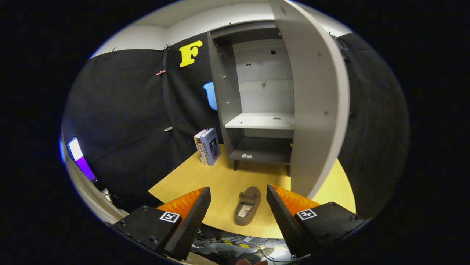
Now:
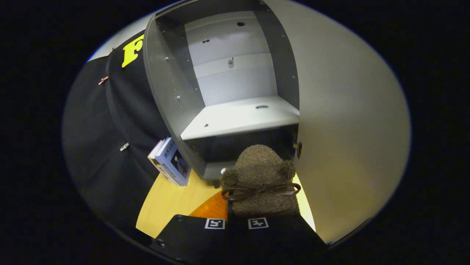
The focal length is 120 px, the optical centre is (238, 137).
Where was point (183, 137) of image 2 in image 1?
[225, 126]
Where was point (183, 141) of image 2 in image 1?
[225, 128]
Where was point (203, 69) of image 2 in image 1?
[245, 86]
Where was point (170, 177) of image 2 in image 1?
[204, 155]
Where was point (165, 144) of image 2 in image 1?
[208, 131]
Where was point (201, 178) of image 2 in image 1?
[227, 157]
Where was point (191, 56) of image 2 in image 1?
[237, 75]
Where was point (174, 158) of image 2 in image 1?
[211, 142]
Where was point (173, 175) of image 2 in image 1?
[206, 154]
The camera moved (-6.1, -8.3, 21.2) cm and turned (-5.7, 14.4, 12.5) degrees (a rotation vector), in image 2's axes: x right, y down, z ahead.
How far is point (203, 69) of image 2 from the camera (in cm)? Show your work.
In image 1: (245, 86)
Lens distortion: too large to triangulate
Depth ≈ 41.9 cm
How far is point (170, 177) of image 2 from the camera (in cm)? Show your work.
In image 1: (204, 155)
Lens distortion: too large to triangulate
Depth ≈ 46.3 cm
